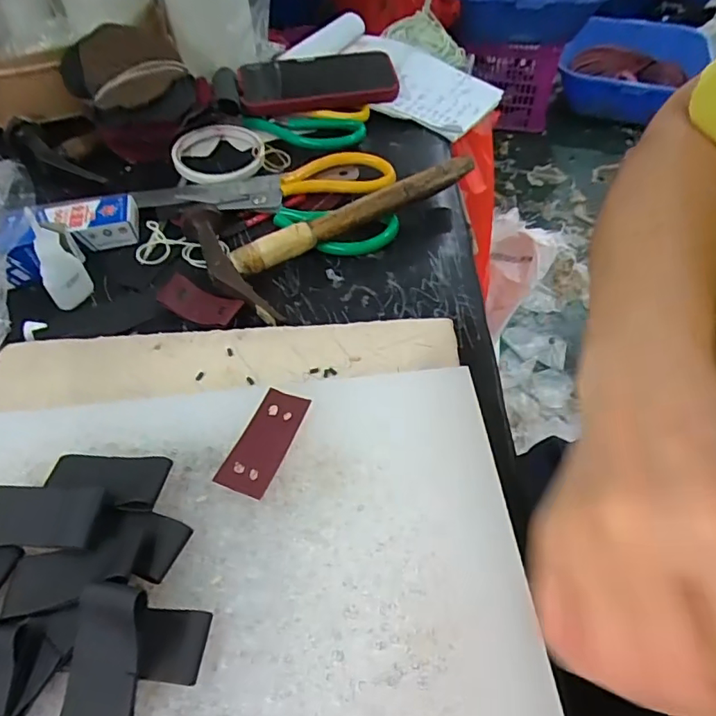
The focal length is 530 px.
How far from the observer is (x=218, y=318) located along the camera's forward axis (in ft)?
1.260

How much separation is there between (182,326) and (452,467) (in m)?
0.231

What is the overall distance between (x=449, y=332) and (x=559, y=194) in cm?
170.5

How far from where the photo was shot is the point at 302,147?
1.745 feet

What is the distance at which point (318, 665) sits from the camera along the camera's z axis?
21.6cm

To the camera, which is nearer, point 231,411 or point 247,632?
point 247,632

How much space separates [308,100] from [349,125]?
0.049 m

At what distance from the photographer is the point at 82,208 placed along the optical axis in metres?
0.444

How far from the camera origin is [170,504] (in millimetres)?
261

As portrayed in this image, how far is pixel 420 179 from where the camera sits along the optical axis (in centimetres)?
44.6

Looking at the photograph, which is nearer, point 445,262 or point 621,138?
point 445,262

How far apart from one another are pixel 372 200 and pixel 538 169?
1.748m

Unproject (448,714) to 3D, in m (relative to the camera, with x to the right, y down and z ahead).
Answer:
(0.035, 0.136, 0.203)

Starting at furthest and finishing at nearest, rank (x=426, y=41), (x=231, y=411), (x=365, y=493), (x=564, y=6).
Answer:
(x=564, y=6) → (x=426, y=41) → (x=231, y=411) → (x=365, y=493)

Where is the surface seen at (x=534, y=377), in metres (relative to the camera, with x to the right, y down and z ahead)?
(0.419, 0.045, 1.262)

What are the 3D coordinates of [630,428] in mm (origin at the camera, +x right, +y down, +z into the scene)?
(98, 25, 192)

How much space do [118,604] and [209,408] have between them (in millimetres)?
110

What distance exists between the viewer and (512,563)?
0.233m

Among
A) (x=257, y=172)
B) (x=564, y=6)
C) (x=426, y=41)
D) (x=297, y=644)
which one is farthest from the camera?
(x=564, y=6)

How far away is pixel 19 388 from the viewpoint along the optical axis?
324 millimetres

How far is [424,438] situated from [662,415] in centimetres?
11.7

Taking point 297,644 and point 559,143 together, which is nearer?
point 297,644

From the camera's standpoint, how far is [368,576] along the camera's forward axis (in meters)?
0.236
